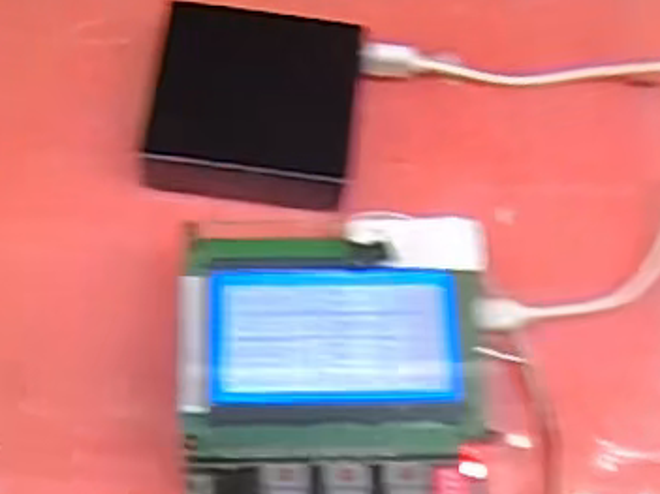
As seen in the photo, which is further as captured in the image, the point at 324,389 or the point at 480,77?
the point at 480,77

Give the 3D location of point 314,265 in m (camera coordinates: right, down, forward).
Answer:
(-0.005, 0.006, 0.335)

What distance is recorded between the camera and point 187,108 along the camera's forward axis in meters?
0.376

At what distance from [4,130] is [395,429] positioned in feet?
0.584

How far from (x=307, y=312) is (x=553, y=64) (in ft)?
0.492

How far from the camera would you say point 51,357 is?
1.182ft

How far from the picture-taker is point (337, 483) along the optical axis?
32.5cm

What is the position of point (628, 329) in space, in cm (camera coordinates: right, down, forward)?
(10.3, 2.9, 37.7)

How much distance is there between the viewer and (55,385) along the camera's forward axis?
35.7cm

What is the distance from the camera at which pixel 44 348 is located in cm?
36.2

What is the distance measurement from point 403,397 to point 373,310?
1.10 inches

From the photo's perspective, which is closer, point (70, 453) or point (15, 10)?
point (70, 453)

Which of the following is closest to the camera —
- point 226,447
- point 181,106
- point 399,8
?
point 226,447

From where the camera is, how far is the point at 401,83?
393mm

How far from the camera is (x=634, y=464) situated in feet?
1.188

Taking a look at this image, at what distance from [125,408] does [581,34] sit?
223 millimetres

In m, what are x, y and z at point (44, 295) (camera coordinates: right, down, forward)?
(-0.098, 0.017, 0.364)

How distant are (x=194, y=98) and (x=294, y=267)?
0.082m

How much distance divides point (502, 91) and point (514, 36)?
0.028 m

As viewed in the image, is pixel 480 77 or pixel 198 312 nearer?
pixel 198 312

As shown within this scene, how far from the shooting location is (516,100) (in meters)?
0.404

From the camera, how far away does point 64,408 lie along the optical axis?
0.355m

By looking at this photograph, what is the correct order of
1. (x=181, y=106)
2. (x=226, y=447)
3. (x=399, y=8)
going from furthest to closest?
(x=399, y=8) > (x=181, y=106) > (x=226, y=447)
